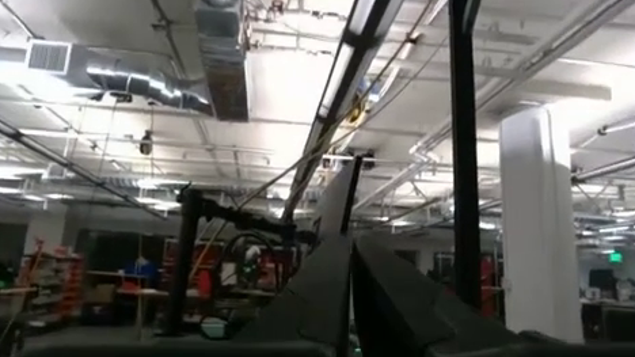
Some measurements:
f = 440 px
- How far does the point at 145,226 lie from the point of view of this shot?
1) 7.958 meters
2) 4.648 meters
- 2
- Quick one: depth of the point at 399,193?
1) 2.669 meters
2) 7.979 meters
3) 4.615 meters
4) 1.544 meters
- 3
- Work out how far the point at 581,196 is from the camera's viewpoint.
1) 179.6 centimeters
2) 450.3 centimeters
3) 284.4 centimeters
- 2
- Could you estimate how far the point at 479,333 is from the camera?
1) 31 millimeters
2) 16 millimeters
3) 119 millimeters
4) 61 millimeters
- 4
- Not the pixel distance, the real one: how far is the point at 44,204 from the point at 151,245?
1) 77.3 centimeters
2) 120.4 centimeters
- 2
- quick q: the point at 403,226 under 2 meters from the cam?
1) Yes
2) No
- 2
